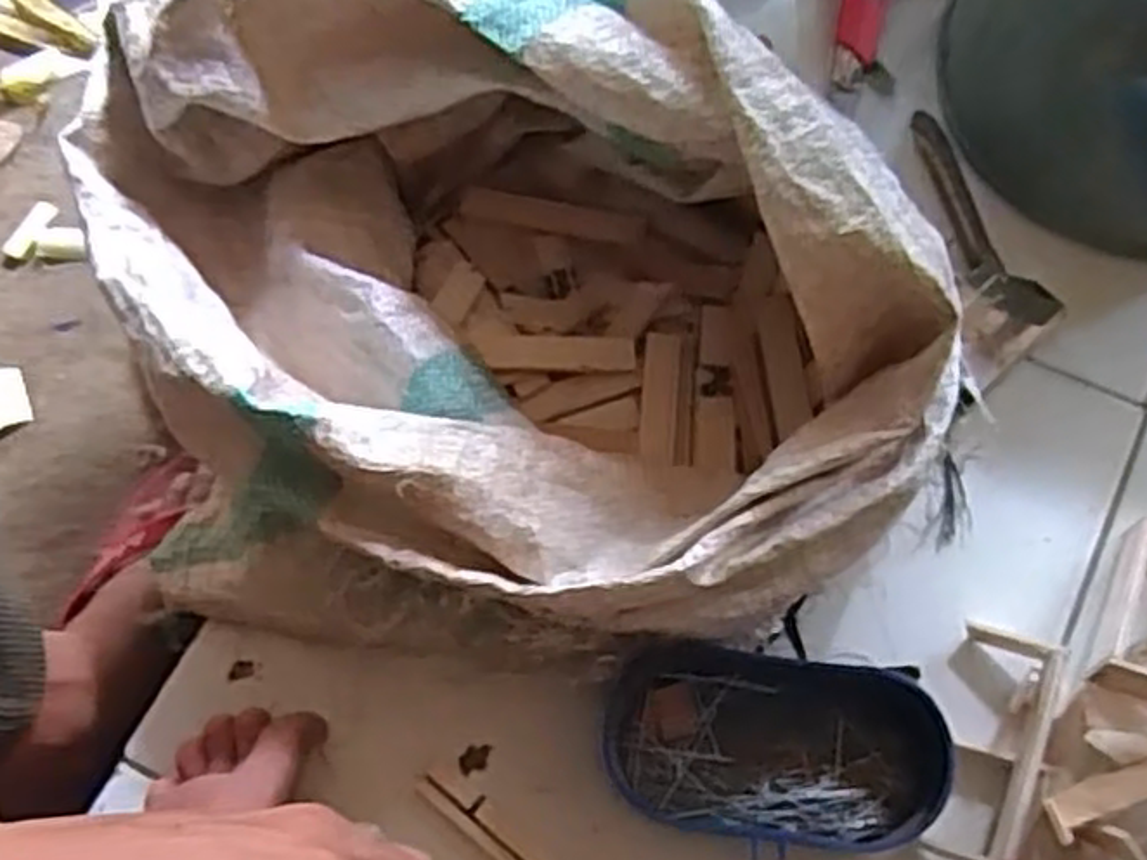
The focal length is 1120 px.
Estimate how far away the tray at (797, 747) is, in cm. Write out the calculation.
Edges: (601, 726), (953, 775)
Real size ≈ 16.9 cm
Size in the image = sqrt((953 - 601)^2 + (775 - 726)^2) = 355 px
Depth = focal length * real size / size in the image = 1120 * 16.9 / 355 = 53.3 cm
